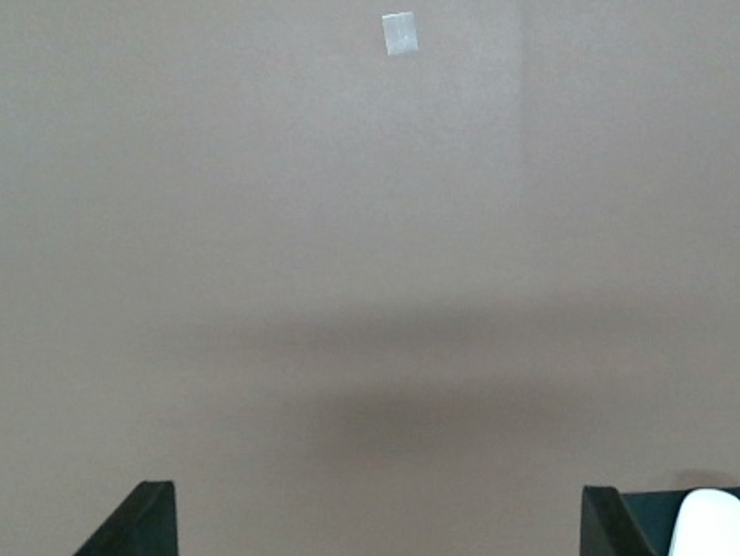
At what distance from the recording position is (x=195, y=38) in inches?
20.93

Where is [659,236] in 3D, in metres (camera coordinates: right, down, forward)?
(0.227, -0.032, 0.521)

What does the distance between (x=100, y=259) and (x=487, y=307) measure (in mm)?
315

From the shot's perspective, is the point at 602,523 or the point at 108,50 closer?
the point at 602,523

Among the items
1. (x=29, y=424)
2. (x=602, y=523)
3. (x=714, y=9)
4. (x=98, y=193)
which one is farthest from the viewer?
(x=29, y=424)

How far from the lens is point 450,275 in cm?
54.4

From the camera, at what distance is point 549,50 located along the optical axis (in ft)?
1.659

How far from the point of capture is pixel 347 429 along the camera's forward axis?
0.574 meters

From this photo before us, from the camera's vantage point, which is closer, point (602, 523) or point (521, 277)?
point (602, 523)

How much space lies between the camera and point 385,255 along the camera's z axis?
54.6cm

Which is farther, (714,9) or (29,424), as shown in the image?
(29,424)

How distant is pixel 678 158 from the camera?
20.05 inches

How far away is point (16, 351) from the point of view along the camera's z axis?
592 millimetres

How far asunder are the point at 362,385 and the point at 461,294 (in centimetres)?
11.0

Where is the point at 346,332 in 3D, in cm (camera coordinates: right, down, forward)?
(-1.8, 4.3, 56.0)

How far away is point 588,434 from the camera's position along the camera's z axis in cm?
55.4

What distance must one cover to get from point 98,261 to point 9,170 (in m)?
0.100

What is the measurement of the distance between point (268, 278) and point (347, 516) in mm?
210

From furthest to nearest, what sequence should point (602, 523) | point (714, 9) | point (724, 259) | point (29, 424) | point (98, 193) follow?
point (29, 424), point (98, 193), point (724, 259), point (714, 9), point (602, 523)

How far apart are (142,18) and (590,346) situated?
435 mm

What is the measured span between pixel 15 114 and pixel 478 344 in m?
0.412

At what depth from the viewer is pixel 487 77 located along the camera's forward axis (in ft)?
1.686

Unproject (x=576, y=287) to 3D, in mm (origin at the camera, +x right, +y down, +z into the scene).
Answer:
(164, 8, 535)
